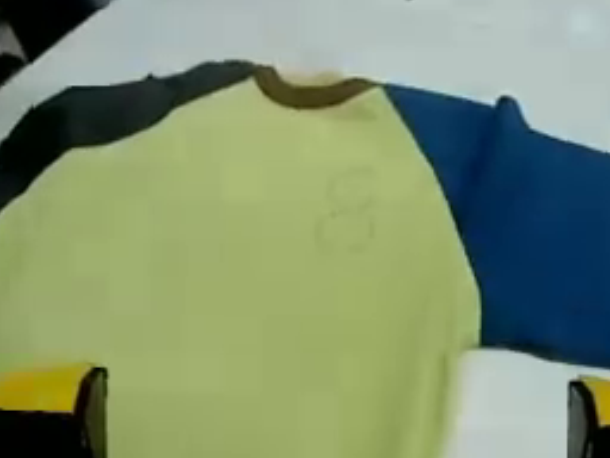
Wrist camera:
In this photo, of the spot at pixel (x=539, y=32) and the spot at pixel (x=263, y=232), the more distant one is the spot at pixel (x=539, y=32).
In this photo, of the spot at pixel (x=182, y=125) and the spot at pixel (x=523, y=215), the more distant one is the spot at pixel (x=182, y=125).
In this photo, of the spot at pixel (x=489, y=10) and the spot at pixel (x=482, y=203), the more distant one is the spot at pixel (x=489, y=10).
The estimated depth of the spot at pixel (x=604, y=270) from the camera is 8.6 inches.
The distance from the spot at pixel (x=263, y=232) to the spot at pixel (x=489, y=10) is 11.5 inches.
